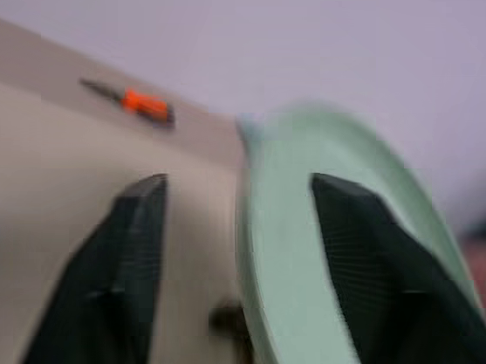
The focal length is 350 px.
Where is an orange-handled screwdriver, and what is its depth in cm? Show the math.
Position in the image: (142, 105)
Endpoints: (84, 78), (174, 118)
Size in pixels = √((174 - 84)² + (118 - 78)²) = 98 px
Physical size ≈ 15.5 cm
Distance = focal length · physical size / size in pixels = 350 · 15.5 / 98 = 55.4 cm
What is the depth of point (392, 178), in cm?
25.0
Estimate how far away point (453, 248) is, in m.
0.256
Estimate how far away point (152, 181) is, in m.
0.095
